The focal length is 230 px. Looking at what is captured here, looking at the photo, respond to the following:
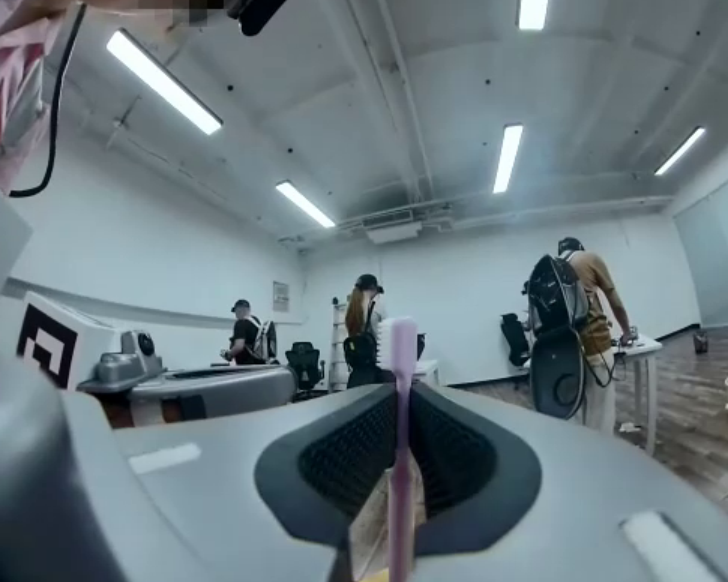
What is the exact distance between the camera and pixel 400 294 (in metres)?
4.01

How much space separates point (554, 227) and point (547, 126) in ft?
5.79

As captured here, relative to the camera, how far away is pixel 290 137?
7.790 feet

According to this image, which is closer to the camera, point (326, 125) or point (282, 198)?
point (326, 125)

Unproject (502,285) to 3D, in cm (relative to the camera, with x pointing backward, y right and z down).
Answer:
(-330.8, 226.9, -6.8)

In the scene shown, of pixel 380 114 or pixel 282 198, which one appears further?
pixel 282 198

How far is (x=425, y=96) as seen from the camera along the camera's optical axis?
1964mm

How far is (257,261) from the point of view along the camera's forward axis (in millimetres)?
3888

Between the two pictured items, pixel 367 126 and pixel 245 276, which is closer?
pixel 367 126

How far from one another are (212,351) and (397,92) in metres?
3.94

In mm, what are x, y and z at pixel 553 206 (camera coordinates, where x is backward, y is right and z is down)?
(-2669, 2943, -1342)

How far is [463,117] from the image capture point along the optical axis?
2185 mm

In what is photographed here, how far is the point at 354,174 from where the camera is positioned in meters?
3.12

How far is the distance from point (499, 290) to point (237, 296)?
419.5 centimetres

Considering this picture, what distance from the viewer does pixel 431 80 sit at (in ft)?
5.78

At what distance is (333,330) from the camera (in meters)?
4.34

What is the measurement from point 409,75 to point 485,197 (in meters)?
2.54
